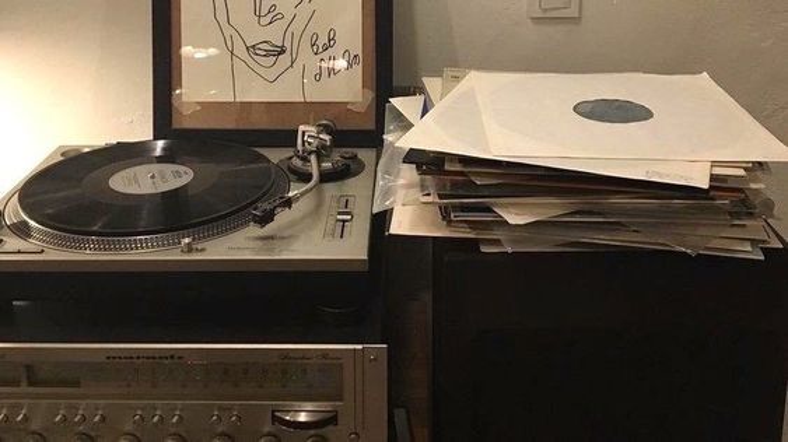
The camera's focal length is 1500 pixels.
(1) How long is the record label on vinyl in reality?
Solution: About 10 cm.
(2) How much does the turntable platter measure along its longest side?
Solution: About 31 cm.
(3) Please determine how far apart the record label on vinyl located at x=151, y=178 and the turntable platter located at x=150, y=188 are.
Solution: About 3 cm.
